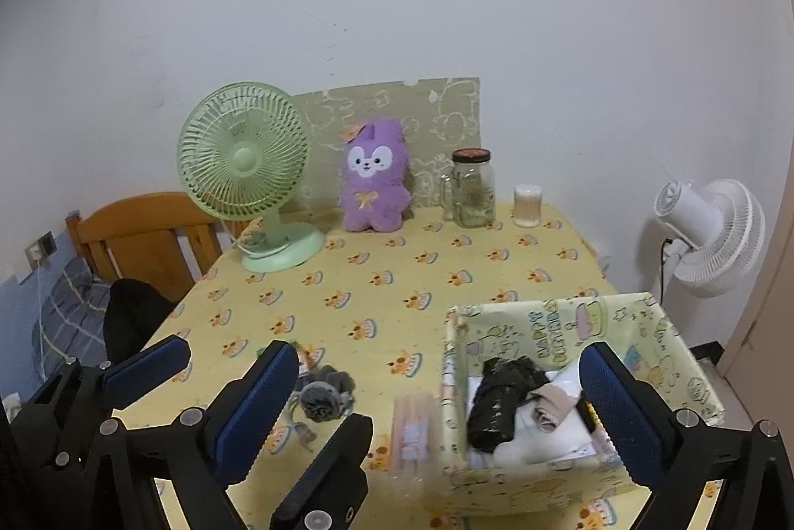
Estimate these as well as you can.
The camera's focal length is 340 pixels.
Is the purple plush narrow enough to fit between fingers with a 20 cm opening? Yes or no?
yes

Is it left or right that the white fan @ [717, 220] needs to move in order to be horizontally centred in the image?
left

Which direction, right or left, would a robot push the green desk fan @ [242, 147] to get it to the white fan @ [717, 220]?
right

